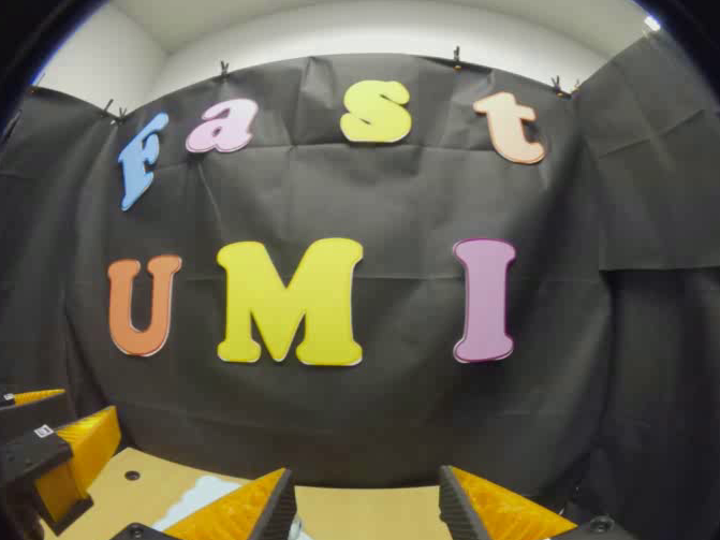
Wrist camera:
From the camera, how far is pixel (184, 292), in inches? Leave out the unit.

33.3

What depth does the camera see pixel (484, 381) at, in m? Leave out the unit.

0.780

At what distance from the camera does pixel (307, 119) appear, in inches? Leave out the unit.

34.2

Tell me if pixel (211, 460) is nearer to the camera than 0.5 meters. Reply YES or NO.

NO

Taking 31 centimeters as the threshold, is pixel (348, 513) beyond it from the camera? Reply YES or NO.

YES

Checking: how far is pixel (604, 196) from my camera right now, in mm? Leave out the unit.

894

